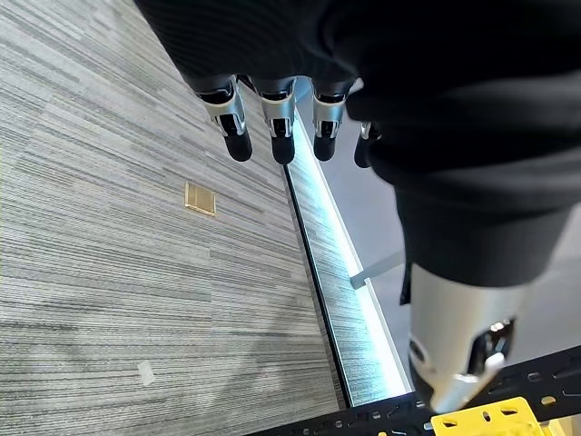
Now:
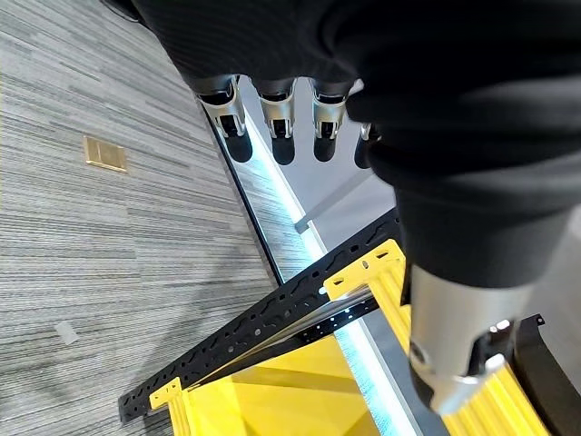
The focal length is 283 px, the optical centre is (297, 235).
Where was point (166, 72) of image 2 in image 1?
[254, 123]
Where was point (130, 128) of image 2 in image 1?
[221, 175]
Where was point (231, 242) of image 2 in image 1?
[291, 291]
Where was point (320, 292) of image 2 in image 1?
[427, 428]
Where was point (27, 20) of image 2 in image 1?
[155, 74]
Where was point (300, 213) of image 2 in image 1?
[358, 268]
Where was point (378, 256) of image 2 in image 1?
[503, 414]
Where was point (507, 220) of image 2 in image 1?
on the gripper
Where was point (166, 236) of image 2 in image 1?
[237, 281]
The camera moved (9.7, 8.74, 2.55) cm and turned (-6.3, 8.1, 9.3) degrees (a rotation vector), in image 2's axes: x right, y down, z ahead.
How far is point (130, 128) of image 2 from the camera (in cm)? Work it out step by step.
Same point in image 1: (221, 175)
Lens distortion: small
With the camera's turn undone = (221, 175) rotated by (6.3, -8.1, -9.3) degrees = (161, 155)
Parallax in x = 161 - 130 = 31 px
Pixels from centre = 161 - 297 = -136 px
Depth = (focal length × move right - pixels from centre × move ahead) / parallax = (283 × 9.7 - (-136) × 2.55) / 31 = (2745.1 - (-346.8)) / 31 = 3091.9 / 31 = 99.7 cm
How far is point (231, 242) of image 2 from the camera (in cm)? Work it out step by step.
Same point in image 1: (291, 291)
Lens distortion: small
With the camera's turn undone = (291, 291) rotated by (6.3, -8.1, -9.3) degrees = (258, 263)
Parallax in x = 258 - 231 = 27 px
Pixels from centre = 258 - 297 = -39 px
Depth = (focal length × move right - pixels from centre × move ahead) / parallax = (283 × 9.7 - (-39) × 2.55) / 27 = (2745.1 - (-99.45)) / 27 = 2844.55 / 27 = 105.4 cm
